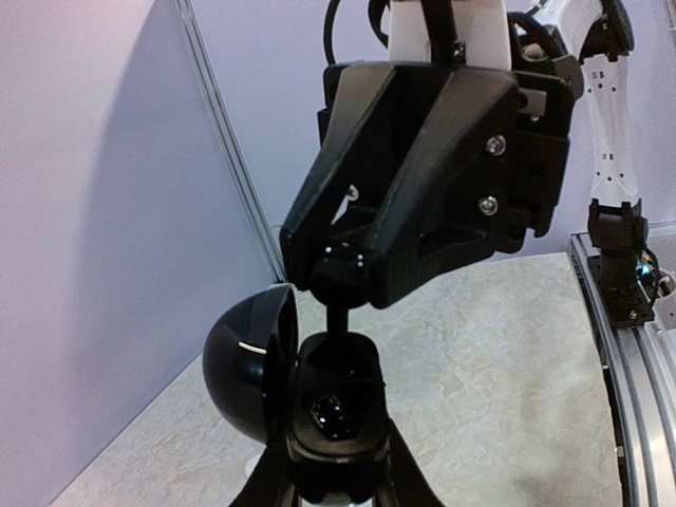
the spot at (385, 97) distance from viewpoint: 103 millimeters
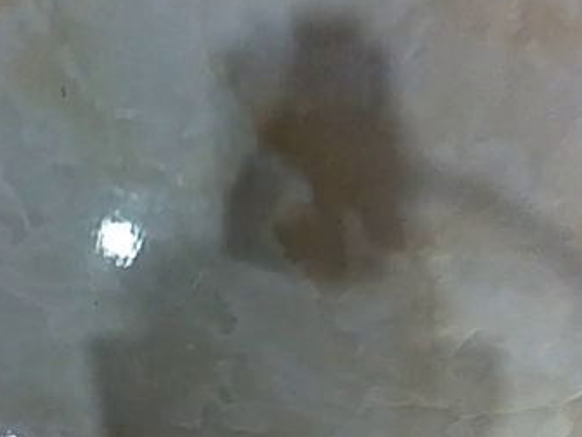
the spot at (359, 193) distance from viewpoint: 136 millimeters
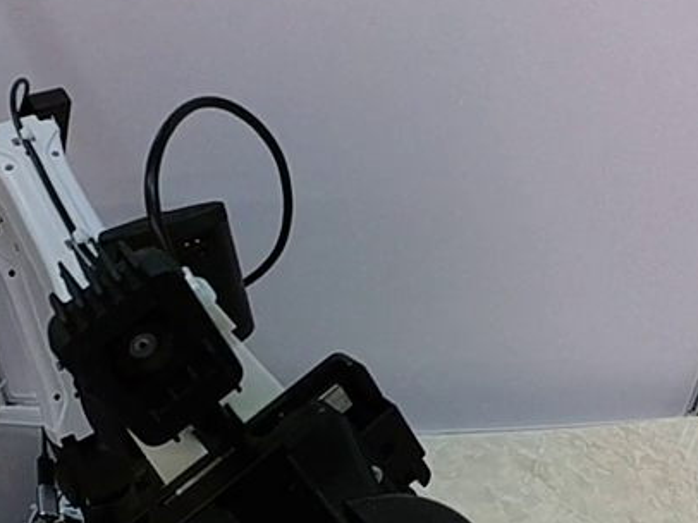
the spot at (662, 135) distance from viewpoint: 603 millimeters
